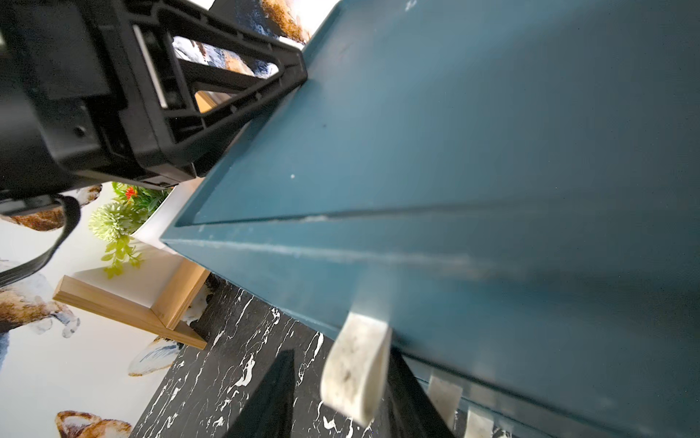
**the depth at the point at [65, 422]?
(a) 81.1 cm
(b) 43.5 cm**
b

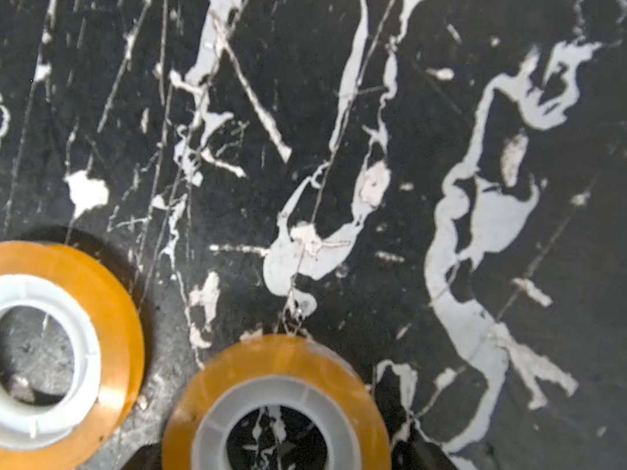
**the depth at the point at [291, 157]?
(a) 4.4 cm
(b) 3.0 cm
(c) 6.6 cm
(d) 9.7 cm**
d

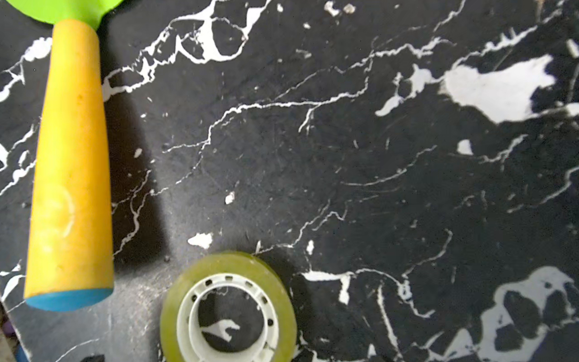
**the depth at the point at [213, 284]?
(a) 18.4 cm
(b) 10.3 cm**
b

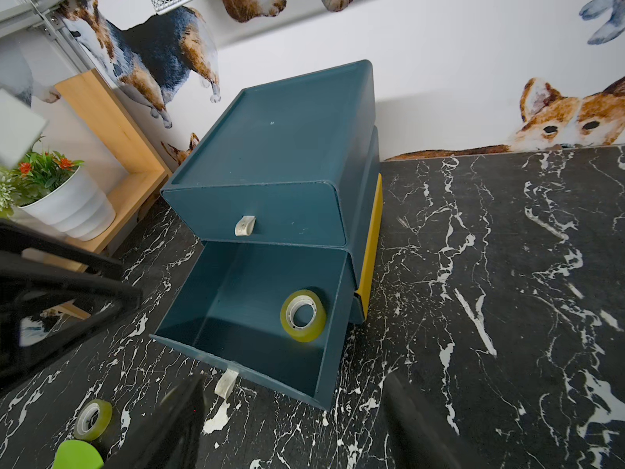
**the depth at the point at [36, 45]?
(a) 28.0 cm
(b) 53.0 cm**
b

